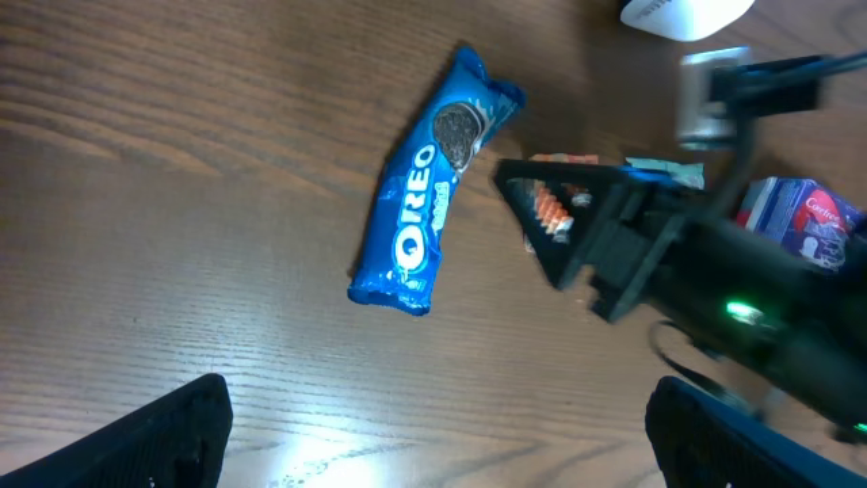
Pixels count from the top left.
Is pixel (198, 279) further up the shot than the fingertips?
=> yes
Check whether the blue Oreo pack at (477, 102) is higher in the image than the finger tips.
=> yes
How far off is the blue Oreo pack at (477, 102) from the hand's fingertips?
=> 24.8 centimetres
